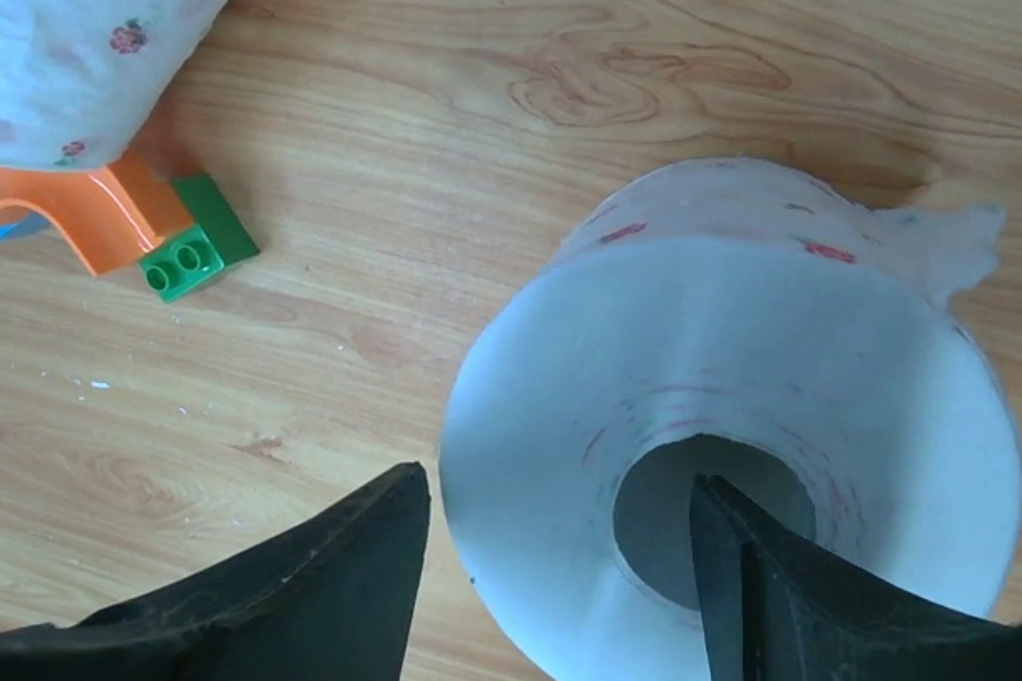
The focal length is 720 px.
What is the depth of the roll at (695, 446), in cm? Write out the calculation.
Physical size ≈ 10.2 cm
Opposite edges: (441, 470), (1012, 417)
Size in pixels = √((1012 - 441)² + (470 - 417)²) = 573 px
Depth = focal length · physical size / size in pixels = 720 · 10.2 / 573 = 12.8 cm
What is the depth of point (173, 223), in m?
0.228
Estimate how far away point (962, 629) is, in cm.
6.9
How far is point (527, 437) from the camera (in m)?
0.134
